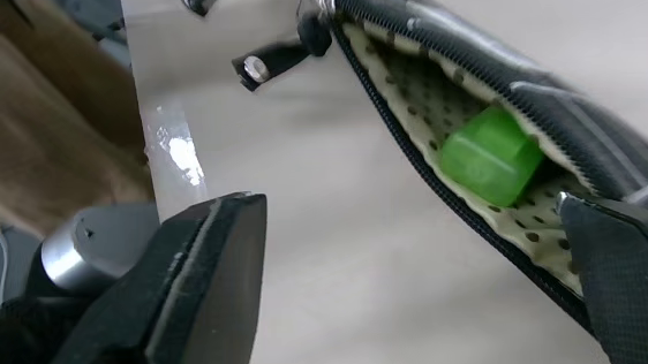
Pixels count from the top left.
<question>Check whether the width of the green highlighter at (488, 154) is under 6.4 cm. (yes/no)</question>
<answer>yes</answer>
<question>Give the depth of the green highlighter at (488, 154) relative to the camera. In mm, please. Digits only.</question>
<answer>142</answer>
